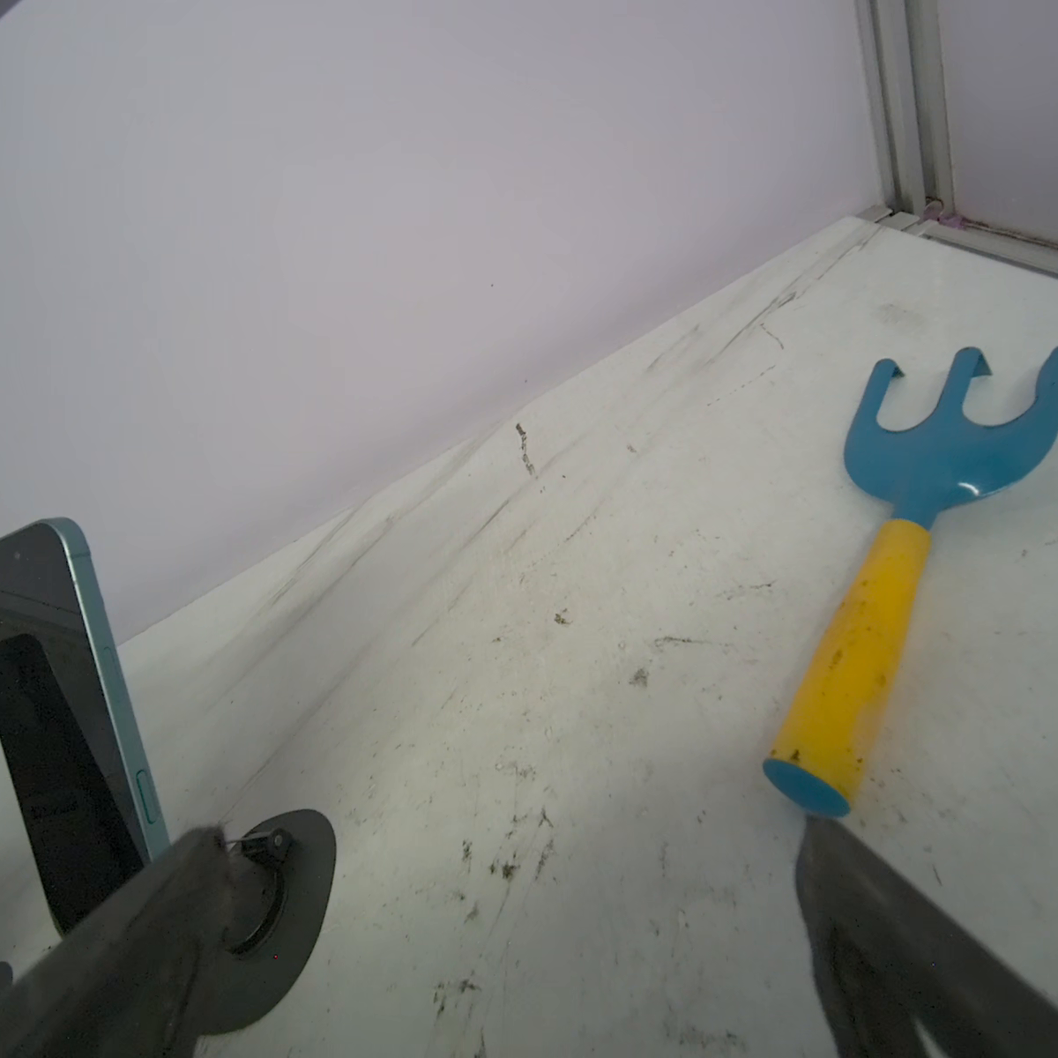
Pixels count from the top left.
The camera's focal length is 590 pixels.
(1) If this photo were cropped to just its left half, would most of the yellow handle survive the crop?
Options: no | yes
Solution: no
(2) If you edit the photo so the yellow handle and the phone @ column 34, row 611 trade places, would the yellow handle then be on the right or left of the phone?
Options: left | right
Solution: left
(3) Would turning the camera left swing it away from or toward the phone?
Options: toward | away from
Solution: toward
